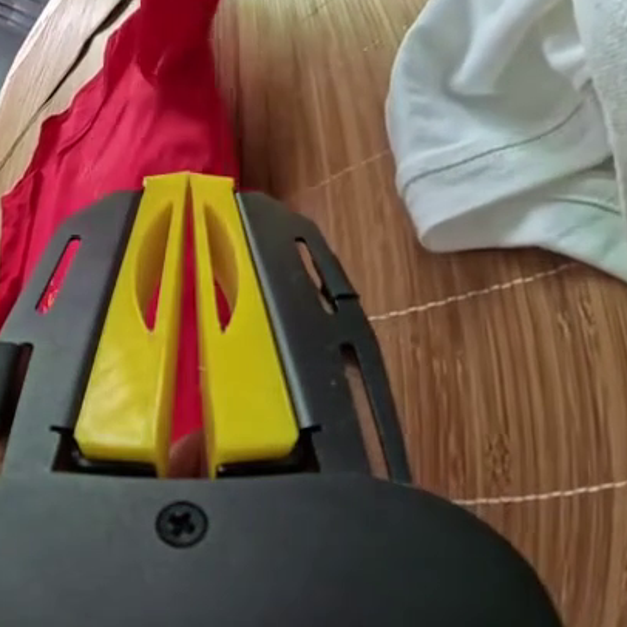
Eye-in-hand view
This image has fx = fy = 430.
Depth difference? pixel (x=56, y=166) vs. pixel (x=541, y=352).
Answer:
38.3 cm
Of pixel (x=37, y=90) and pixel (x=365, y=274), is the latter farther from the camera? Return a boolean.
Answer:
false
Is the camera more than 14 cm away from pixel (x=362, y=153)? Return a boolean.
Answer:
true
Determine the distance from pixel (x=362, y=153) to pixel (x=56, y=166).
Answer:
53.5 cm
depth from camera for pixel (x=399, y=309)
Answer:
18.0 cm
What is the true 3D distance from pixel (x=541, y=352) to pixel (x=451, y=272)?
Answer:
4.6 cm
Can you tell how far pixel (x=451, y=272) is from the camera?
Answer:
16.9 cm
